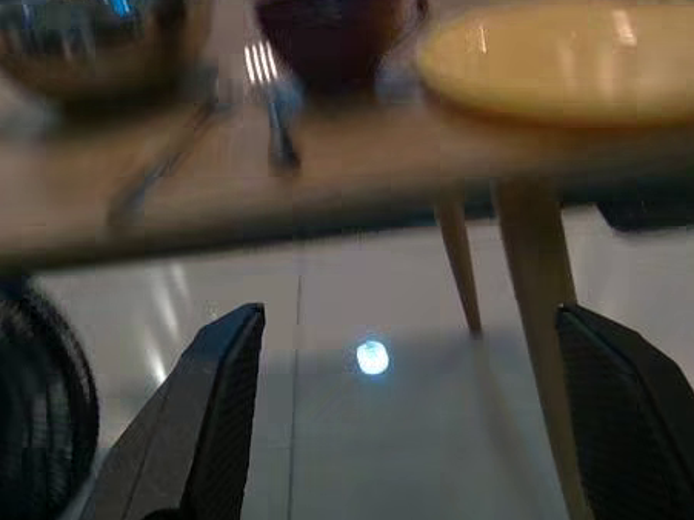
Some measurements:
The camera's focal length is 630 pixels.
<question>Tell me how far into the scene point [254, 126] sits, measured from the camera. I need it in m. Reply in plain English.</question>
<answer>Maybe 0.370 m.</answer>
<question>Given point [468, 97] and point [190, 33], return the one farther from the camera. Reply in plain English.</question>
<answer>Point [190, 33], by depth.</answer>
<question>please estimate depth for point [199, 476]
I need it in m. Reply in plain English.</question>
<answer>It's 0.066 m away.</answer>
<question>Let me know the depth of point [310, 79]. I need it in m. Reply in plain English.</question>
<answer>Roughly 0.392 m from the viewpoint.</answer>
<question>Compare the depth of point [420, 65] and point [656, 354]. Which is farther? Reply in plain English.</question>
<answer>Point [420, 65], it's more distant.</answer>
